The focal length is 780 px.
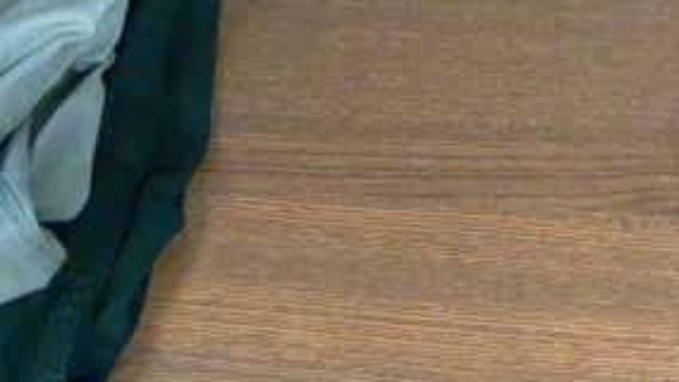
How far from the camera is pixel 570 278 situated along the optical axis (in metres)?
0.35

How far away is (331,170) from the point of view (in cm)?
38.2

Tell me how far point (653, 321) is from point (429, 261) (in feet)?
0.34

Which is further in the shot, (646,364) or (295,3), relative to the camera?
(295,3)

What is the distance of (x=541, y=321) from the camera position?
0.34m

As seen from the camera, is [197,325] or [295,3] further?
[295,3]

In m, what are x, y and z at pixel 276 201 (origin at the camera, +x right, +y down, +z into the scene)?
(-0.030, 0.005, 0.376)

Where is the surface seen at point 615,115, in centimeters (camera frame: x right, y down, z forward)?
(14.0, -3.8, 38.5)

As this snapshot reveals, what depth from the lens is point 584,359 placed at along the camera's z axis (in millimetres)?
336

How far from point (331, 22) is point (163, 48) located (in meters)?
0.09

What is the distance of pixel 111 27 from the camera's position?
353 mm

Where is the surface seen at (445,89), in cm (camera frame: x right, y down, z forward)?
(5.5, -5.3, 39.8)

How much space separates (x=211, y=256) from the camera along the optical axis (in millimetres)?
366

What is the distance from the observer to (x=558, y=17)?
0.41m

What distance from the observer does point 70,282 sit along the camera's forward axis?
0.34 meters

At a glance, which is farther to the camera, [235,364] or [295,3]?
[295,3]

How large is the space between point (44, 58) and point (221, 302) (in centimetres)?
12.9

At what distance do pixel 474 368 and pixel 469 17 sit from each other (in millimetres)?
189

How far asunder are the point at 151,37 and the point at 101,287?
4.90 inches

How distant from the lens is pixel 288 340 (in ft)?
1.14

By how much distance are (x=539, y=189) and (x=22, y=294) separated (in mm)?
233
